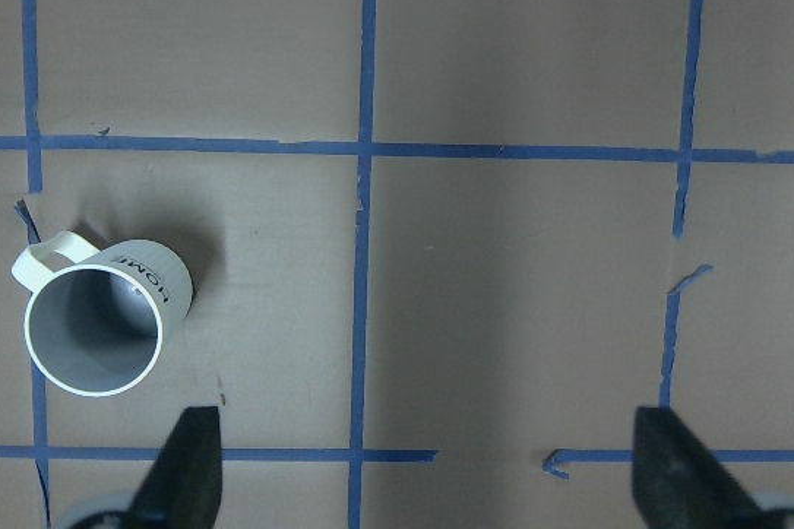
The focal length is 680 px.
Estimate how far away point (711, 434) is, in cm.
53.7
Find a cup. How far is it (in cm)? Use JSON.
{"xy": [104, 313], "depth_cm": 51.0}
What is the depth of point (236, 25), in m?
0.490
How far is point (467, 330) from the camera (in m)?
0.521
